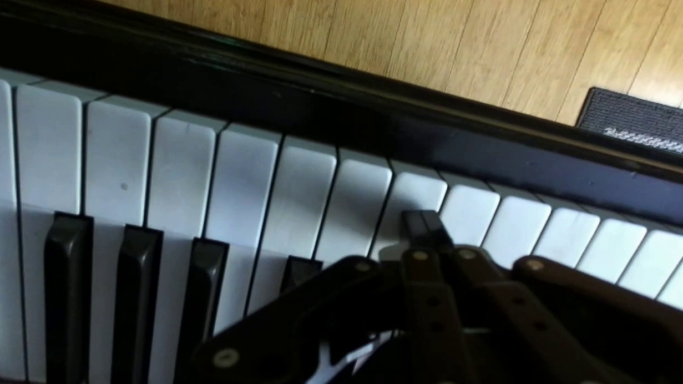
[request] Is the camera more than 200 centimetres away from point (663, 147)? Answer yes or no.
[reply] no
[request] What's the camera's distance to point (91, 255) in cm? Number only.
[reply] 16.9
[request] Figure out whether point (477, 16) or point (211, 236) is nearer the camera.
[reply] point (211, 236)
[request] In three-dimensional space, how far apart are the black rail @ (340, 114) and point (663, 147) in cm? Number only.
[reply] 102.0
